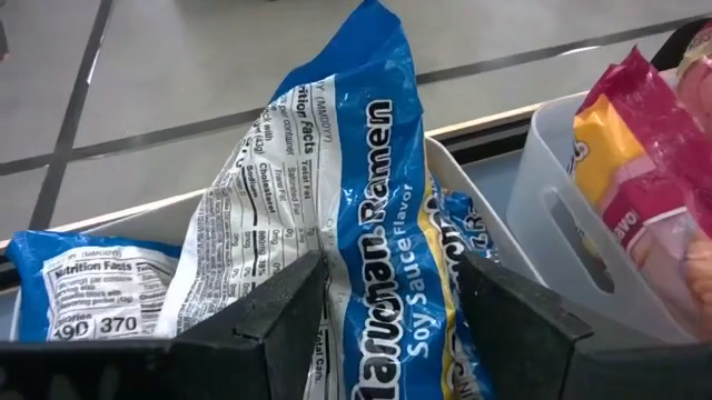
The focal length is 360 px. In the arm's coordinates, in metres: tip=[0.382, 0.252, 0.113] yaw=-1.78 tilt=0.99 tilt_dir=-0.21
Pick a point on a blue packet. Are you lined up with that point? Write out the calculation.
Blue packet: pixel (367, 256)
Spot straight below the gripper: (392, 266)
Offset right in the image ≈ -0.008 m
Offset up in the image ≈ -0.002 m
Image right, in the arm's axes = (cos(yaw), sin(yaw)) = (cos(-1.78), sin(-1.78)) = (-0.208, -0.978)
Image up, in the arm's axes = (-sin(yaw), cos(yaw)) = (0.978, -0.208)
Move = offset right * image right + offset up * image up = -0.008 * (-0.208, -0.978) + (-0.002) * (0.978, -0.208) = (0.000, 0.008) m
Goal = tip + move = (0.382, 0.252) + (0.000, 0.008) = (0.382, 0.260) m
Distance to move = sqrt(0.000^2 + 0.008^2) = 0.008 m
Lined up (within 0.02 m)? 0.008 < 0.02, so yes
